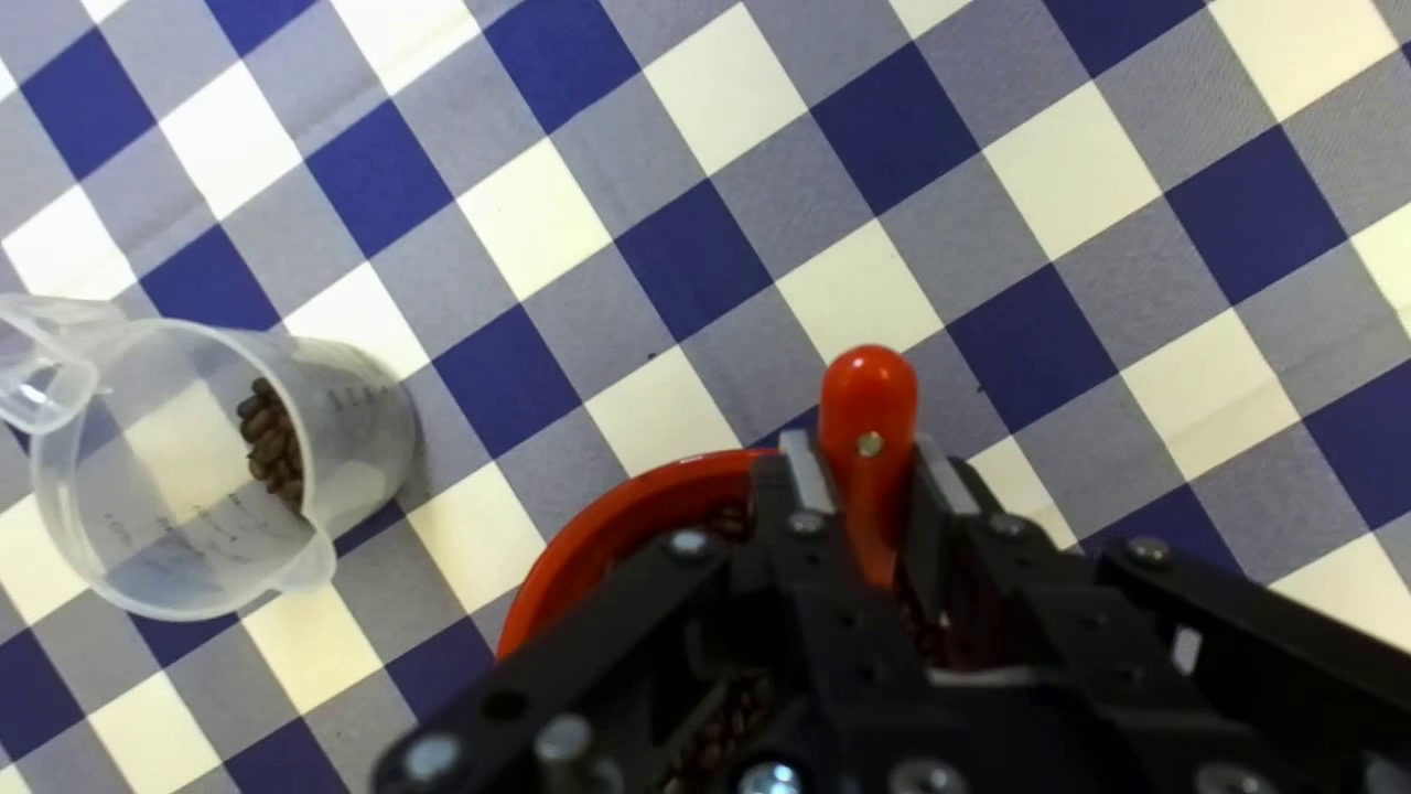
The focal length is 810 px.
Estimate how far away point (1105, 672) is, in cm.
9.0
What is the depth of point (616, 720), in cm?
9.3
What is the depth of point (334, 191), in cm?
29.4
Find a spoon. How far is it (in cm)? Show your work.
Pixel: (869, 403)
Edges: (826, 462), (911, 469)
Size in pixels = √((911 − 826)² + (469 − 462)²) = 85 px
True size ≈ 1.6 cm
Depth = focal length × true size ÷ size in pixels = 810 × 1.6 ÷ 85 = 15.2 cm
